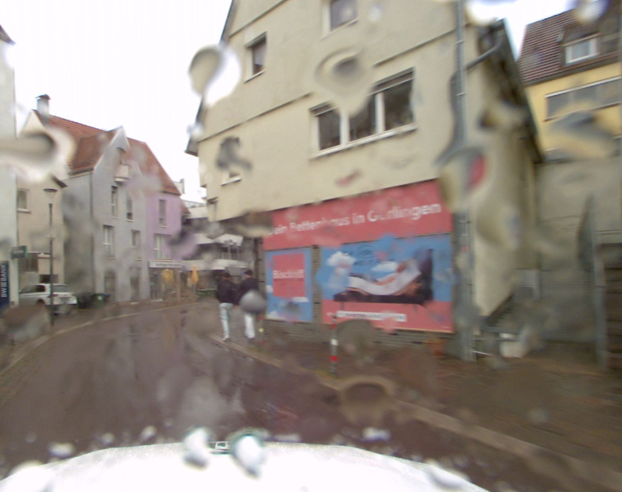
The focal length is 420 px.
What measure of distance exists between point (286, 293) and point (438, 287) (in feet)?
12.3

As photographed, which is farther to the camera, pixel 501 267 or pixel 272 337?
pixel 272 337

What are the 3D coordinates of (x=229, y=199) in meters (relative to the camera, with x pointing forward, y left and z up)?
(12.11, 2.42, 1.34)

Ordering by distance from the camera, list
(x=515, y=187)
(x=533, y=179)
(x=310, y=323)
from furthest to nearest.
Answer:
1. (x=533, y=179)
2. (x=515, y=187)
3. (x=310, y=323)

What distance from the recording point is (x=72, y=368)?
6.80 metres

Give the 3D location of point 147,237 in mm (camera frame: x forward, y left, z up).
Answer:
(32379, 13237, 729)

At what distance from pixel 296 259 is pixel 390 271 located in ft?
8.15

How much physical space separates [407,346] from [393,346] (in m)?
0.29

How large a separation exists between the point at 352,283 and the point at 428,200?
230 cm

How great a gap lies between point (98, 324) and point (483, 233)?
43.9ft

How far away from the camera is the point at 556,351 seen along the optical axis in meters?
9.10

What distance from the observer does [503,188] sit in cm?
1056

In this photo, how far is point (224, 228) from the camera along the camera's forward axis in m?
12.6

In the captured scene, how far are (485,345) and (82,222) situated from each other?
25.9 meters

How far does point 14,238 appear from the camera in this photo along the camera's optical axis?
14776 millimetres

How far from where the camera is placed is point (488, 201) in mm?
8574

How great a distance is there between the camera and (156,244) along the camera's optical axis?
110 ft

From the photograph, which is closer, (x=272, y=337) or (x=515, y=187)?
(x=272, y=337)

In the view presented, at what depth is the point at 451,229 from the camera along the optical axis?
27.9ft

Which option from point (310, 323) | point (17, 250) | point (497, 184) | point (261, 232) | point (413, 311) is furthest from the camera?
point (17, 250)

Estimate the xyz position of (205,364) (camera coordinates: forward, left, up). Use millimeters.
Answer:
(7441, 1953, -2158)

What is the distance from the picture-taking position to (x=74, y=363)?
707cm

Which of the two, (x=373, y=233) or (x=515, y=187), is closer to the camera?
(x=373, y=233)
